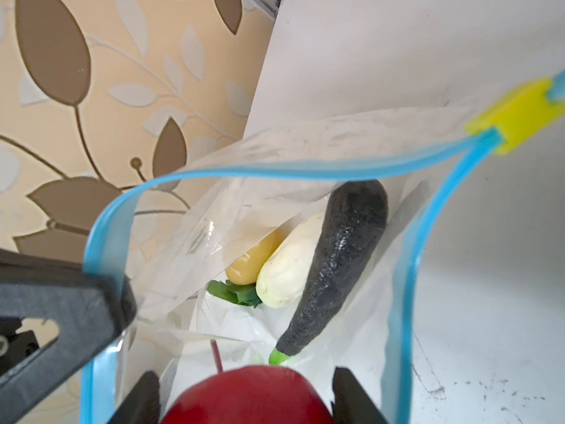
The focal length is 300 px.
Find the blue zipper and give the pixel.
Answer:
[224,169]

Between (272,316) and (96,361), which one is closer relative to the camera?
(96,361)

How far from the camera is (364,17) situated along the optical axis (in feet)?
1.193

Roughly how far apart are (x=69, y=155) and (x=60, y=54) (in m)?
0.126

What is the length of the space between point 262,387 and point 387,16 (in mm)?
367

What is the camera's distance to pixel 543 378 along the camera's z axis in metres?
0.183

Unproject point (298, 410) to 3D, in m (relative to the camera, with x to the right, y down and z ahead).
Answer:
(0.004, 0.048, 0.079)

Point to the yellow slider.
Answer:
[516,115]

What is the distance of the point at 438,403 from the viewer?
0.696 feet

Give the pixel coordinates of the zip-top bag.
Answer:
[270, 148]

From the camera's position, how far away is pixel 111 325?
7.5 cm

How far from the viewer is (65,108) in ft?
1.279

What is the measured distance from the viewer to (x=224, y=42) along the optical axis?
541 millimetres

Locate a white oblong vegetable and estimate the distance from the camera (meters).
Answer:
(289,270), 0.272 meters

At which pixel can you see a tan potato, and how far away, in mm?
(252, 261), 304 mm

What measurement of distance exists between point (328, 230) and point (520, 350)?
4.92 inches

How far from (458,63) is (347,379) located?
0.882ft

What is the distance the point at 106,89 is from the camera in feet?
1.384

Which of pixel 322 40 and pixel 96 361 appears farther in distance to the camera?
pixel 322 40

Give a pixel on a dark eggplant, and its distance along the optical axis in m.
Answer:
(341,261), 0.221 m

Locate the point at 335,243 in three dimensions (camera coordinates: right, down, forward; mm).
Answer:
(36, 21, 221)

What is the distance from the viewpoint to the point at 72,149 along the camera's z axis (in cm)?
39.9

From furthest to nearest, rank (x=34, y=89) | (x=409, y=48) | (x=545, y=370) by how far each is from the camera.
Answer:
(x=34, y=89) > (x=409, y=48) > (x=545, y=370)
